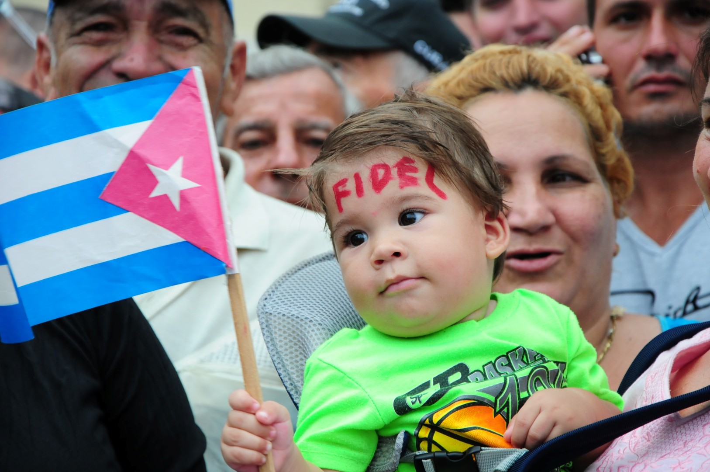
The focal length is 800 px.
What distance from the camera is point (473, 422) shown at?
1884 mm

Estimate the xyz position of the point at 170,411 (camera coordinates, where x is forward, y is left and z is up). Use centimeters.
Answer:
(204, 47, -45)

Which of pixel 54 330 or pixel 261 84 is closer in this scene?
pixel 54 330

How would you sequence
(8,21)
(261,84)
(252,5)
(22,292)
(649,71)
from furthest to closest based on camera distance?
(252,5), (8,21), (261,84), (649,71), (22,292)

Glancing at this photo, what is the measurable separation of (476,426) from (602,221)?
4.05ft

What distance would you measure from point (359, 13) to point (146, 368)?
3.61 metres

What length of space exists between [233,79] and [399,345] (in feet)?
6.83

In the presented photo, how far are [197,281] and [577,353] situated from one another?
1.55 m

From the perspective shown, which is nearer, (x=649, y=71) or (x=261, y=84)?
(x=649, y=71)

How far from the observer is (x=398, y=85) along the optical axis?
4.98 meters

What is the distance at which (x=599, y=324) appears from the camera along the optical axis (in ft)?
9.61

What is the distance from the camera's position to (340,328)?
7.67ft

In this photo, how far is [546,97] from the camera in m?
2.91

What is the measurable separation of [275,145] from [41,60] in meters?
1.35

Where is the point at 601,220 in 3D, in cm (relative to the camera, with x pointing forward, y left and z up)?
(283, -88, 6)

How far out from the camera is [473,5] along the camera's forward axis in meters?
5.32

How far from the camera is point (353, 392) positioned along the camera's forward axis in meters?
1.93

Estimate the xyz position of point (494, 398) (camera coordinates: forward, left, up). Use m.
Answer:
(1.92, -0.34, -0.39)

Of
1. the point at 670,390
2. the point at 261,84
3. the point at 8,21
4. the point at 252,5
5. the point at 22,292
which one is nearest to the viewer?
the point at 22,292

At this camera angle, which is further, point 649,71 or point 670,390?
point 649,71

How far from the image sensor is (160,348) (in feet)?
6.87

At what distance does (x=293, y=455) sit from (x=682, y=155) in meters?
2.79

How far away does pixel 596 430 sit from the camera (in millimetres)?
1732
